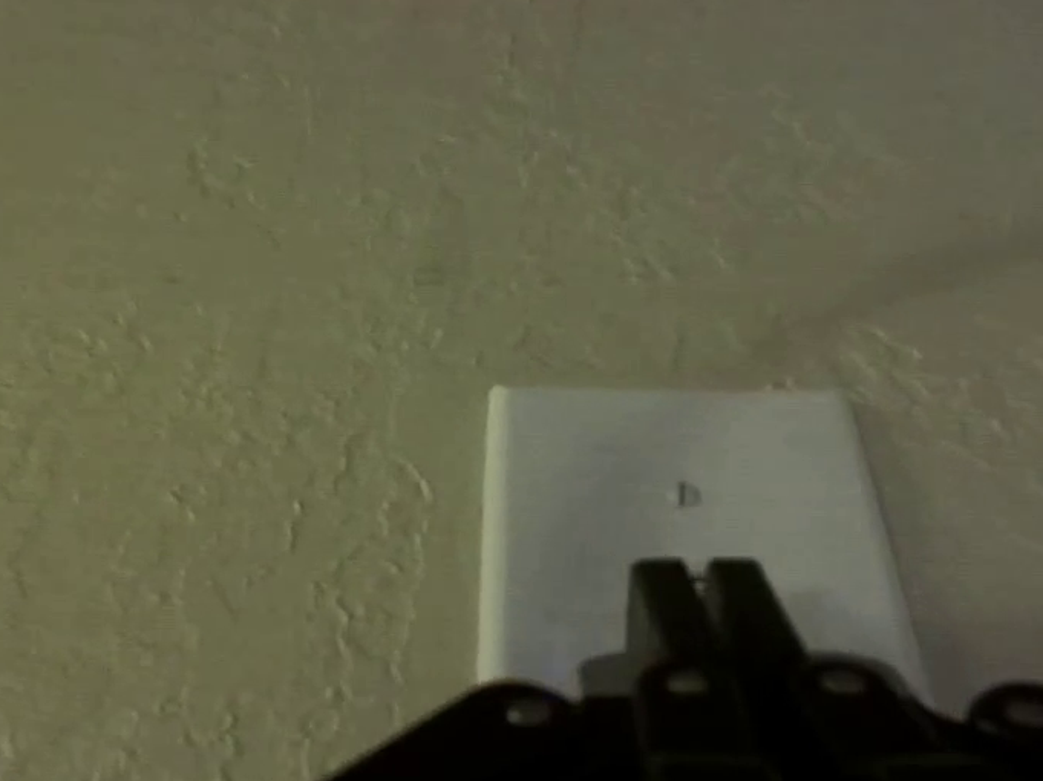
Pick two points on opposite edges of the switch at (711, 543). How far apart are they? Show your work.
Physical size ≈ 8.1 cm
Edge pixels: (481, 538), (891, 547)
Size in pixels = √((891 − 481)² + (547 − 538)²) = 410 px
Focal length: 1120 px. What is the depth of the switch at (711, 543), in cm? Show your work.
Distance from the camera = focal length × physical size ÷ size in pixels = 1120 × 8.1 ÷ 410 = 22.1 cm
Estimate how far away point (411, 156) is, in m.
0.32
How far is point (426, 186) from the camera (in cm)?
30.9
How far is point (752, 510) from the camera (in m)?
0.23
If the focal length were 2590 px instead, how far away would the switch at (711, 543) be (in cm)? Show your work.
Distance from the camera = focal length × physical size ÷ size in pixels = 2590 × 8.1 ÷ 410 = 51.2 cm
